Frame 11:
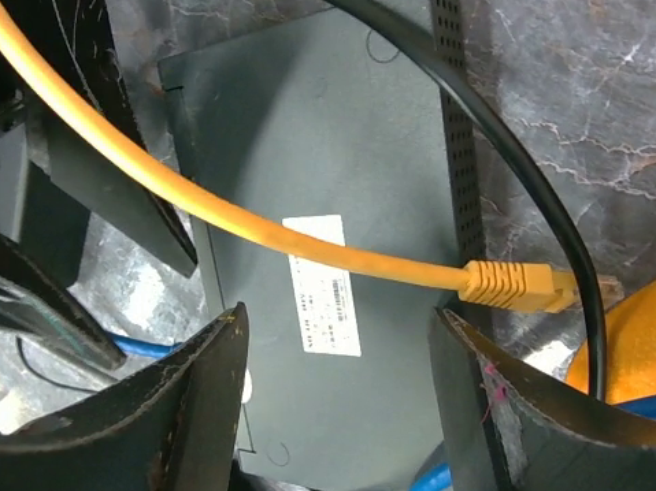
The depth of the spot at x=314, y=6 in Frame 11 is 7.0 in.
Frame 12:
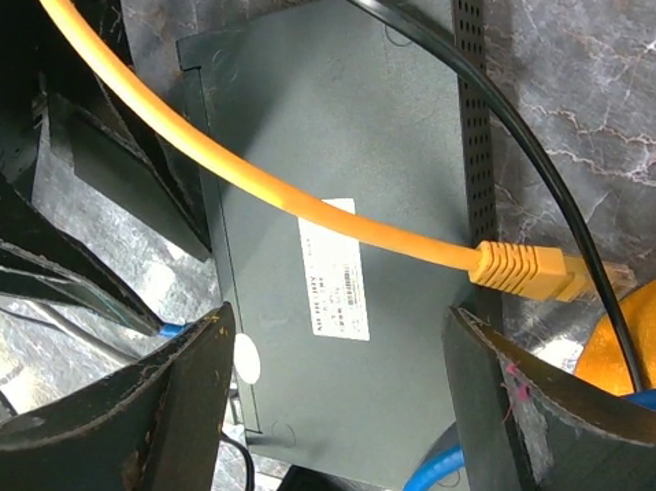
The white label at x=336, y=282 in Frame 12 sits 6.7 in from the camera.
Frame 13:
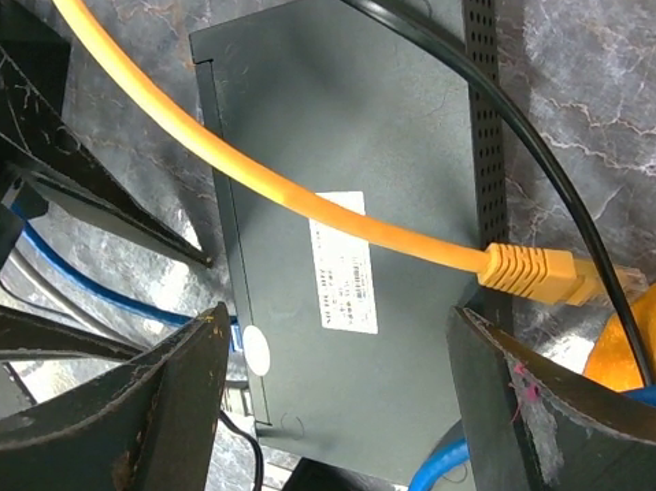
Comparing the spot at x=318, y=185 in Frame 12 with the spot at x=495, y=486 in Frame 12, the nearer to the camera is the spot at x=495, y=486 in Frame 12.
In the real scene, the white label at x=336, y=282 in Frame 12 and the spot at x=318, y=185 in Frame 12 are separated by 1.2 in, point to point.
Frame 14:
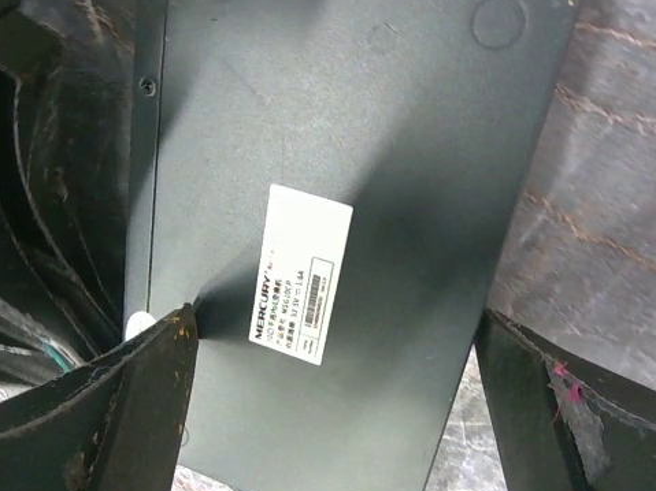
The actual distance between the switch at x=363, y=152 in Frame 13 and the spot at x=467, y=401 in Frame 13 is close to 2.9 in.
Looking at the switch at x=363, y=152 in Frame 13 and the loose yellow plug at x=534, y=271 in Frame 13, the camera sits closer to the loose yellow plug.
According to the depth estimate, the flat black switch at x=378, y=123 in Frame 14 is 4.6 in from the camera.
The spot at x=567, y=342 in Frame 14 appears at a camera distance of 5.3 in.
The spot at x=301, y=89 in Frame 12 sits 6.3 in from the camera.
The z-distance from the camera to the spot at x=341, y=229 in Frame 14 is 5.0 in.
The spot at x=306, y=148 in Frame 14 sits 4.8 in from the camera.
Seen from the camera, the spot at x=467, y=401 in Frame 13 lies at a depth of 5.2 in.
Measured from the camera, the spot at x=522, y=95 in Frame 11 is 5.9 in away.
